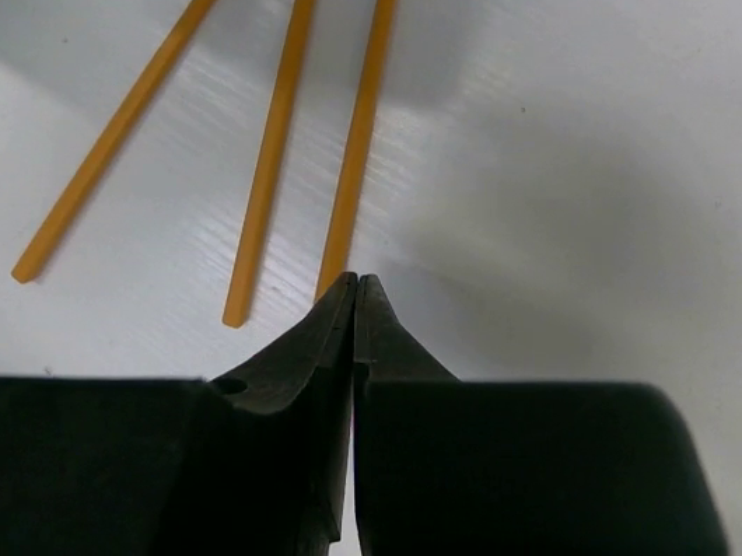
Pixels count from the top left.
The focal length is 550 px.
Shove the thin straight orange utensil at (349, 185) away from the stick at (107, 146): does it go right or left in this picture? right
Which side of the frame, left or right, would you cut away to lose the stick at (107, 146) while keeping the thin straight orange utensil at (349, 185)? left
